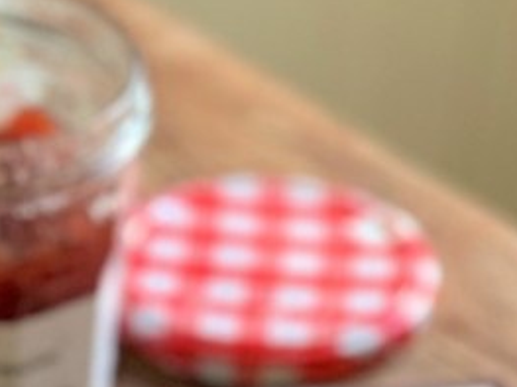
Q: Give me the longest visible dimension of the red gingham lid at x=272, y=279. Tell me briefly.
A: 7.9 centimeters or so.
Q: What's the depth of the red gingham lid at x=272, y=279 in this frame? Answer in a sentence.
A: That's 87.4 centimeters.
